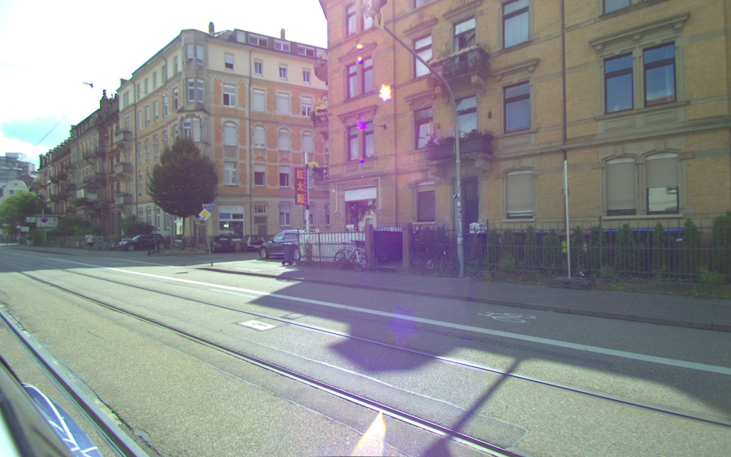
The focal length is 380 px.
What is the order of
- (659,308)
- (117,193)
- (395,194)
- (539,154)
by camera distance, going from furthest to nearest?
(117,193)
(395,194)
(539,154)
(659,308)

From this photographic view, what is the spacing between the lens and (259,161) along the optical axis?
3882 cm

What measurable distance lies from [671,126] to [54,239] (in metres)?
63.8

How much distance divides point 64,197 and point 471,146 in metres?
78.7

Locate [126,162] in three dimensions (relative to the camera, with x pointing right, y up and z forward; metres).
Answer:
(-29.05, 7.84, 47.37)

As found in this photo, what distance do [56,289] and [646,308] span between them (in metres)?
14.6

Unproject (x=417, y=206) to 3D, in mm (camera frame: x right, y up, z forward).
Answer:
(2983, 1013, 19654)

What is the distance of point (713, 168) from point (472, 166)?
8156 millimetres

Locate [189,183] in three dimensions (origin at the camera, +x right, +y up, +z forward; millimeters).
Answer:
(-13477, 3371, 29971)

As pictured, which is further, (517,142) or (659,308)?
(517,142)

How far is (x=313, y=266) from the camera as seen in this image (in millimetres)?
15588

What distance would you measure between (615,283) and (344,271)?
8.23 m

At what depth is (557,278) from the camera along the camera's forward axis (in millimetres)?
9306

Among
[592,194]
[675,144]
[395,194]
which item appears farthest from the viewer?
[395,194]

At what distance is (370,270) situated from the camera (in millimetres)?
13486

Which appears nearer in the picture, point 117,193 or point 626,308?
point 626,308

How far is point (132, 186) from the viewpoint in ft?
151

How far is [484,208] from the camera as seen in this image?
17.1 meters

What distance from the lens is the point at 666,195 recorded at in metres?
16.8

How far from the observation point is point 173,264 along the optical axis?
20942 millimetres

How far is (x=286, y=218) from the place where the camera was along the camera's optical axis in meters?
40.6

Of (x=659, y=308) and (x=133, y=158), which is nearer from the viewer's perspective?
(x=659, y=308)

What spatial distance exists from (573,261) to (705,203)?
20.5ft
